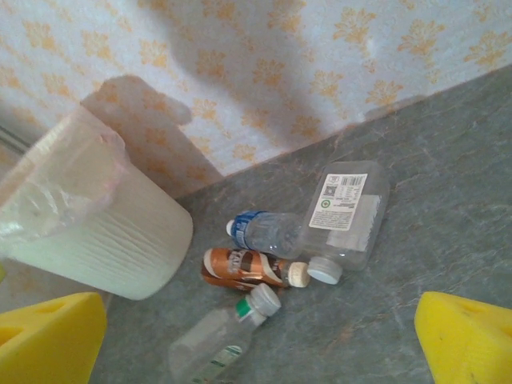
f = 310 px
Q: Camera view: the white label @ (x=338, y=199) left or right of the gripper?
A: Right.
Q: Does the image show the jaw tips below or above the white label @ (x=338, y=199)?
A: Below.
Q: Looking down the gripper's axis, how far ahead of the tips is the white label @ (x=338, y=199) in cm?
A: 29.4 cm.
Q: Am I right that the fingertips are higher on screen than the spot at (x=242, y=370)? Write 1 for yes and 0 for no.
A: 1.
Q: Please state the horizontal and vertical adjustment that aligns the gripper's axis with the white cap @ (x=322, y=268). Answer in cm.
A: 7.6 cm right, 17.6 cm down.
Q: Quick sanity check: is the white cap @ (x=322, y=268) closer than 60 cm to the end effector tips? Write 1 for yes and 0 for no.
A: 1
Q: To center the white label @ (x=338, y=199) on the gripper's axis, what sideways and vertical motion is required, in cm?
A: 10.4 cm right, 11.9 cm down.
